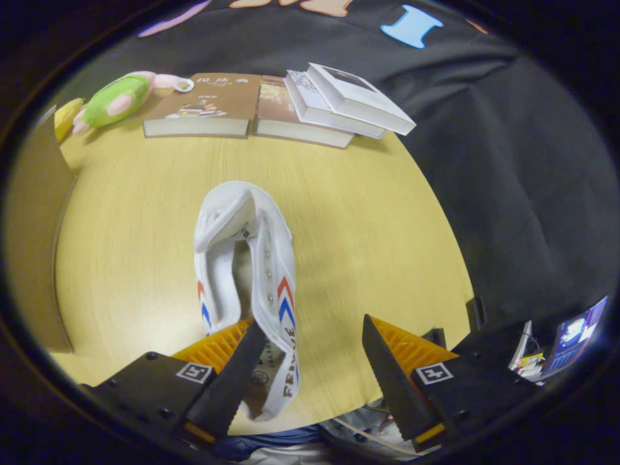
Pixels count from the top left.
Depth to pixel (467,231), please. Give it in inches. 24.9 inches from the camera.
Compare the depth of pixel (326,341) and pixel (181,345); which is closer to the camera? It looks like pixel (181,345) is nearer.
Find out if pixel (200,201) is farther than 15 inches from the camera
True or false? False
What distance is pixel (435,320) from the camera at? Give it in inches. I'd estimate 10.3 inches.
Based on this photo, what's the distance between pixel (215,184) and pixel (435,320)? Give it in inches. It comes to 15.2 inches.
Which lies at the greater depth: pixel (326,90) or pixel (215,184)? It's pixel (326,90).
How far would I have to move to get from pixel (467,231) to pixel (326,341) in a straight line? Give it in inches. approx 28.6 inches
